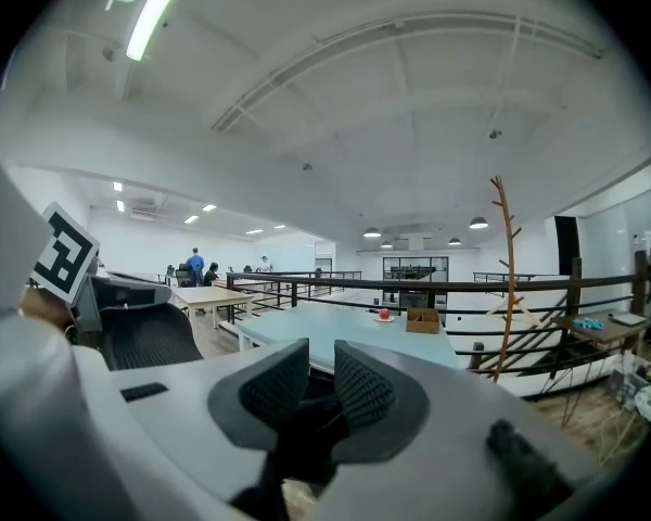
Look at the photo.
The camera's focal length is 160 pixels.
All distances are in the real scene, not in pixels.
dist the spot at pixel 285,223 to the spot at pixel 392,340	12 feet
depth offset the spot at pixel 285,223 relative to the spot at pixel 392,340	10 feet
range to the spot at pixel 327,211	18 feet
the spot at pixel 377,159 camera range	11 feet
the spot at pixel 438,152 distance from lens	10 feet
